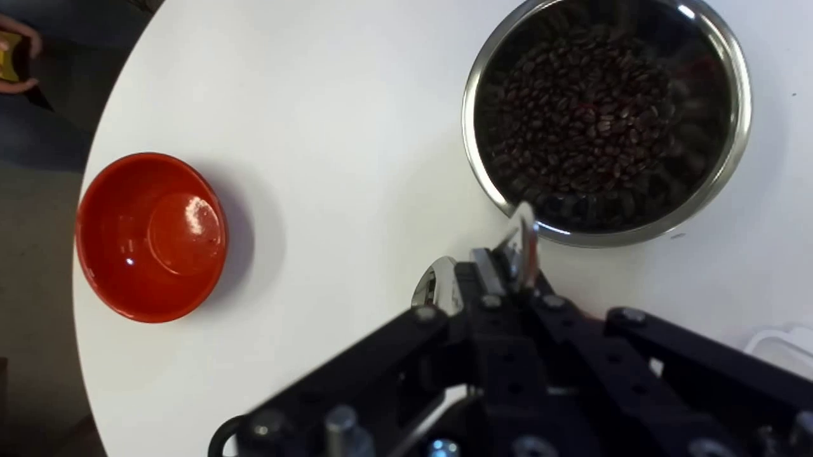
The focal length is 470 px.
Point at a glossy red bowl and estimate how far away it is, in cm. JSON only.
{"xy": [149, 238], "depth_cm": 49.7}
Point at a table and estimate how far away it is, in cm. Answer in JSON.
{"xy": [331, 159], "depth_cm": 46.6}
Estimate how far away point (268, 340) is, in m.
0.49
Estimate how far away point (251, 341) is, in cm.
49.6
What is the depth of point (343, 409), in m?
0.09
